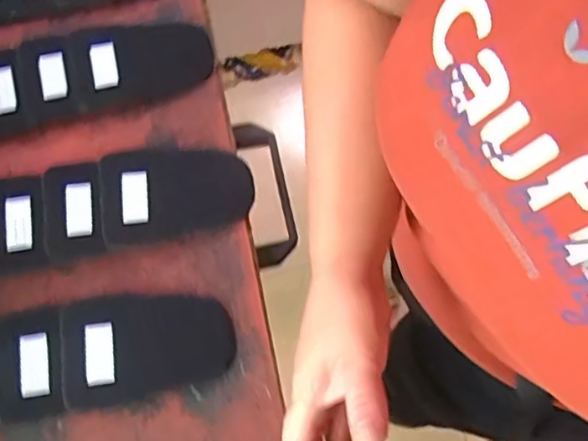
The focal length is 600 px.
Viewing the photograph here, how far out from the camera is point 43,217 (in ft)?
1.63

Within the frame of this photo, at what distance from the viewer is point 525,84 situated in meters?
0.25

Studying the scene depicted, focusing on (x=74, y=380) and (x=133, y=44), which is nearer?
(x=74, y=380)

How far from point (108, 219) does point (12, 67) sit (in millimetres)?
181

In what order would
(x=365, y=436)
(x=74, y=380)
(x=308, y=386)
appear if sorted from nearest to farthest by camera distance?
1. (x=365, y=436)
2. (x=308, y=386)
3. (x=74, y=380)

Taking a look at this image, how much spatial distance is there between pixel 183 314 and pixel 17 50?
291 mm

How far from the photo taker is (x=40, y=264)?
488 mm

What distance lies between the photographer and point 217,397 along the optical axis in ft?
1.55

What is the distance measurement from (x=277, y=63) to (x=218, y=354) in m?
1.15

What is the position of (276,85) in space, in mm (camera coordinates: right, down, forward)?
(-43, -330, 1476)

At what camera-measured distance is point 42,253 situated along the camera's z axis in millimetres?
490

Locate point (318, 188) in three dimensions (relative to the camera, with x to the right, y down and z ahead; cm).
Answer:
(1.6, -2.1, 39.8)

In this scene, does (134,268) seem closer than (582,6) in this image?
No

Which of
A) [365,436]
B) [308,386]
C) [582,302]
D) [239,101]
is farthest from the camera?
[239,101]

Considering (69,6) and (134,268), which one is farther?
(69,6)

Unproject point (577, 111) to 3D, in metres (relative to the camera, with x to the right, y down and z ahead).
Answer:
(0.108, -0.042, 0.238)

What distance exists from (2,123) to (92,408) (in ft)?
0.88

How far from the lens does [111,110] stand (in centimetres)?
54.4

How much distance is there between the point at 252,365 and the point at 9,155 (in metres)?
0.28

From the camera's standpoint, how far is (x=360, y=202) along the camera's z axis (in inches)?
15.15

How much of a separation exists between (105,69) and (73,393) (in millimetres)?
291

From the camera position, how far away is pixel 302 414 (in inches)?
14.80

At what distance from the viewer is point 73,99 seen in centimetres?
53.7
